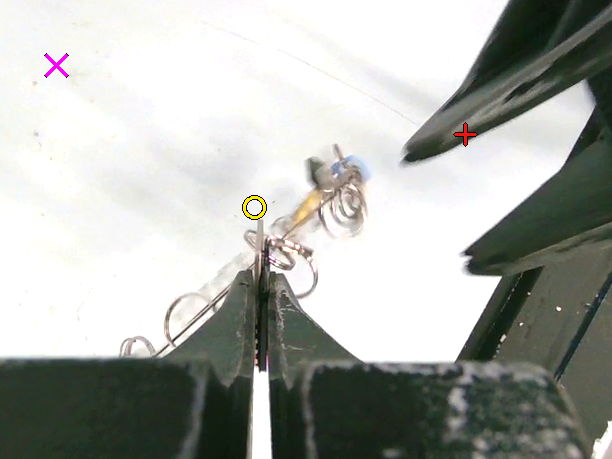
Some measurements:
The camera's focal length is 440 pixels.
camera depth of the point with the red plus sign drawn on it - 4 inches.
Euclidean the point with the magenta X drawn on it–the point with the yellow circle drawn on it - 9 inches.
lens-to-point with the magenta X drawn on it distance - 15 inches.
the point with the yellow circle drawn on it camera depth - 15 inches.
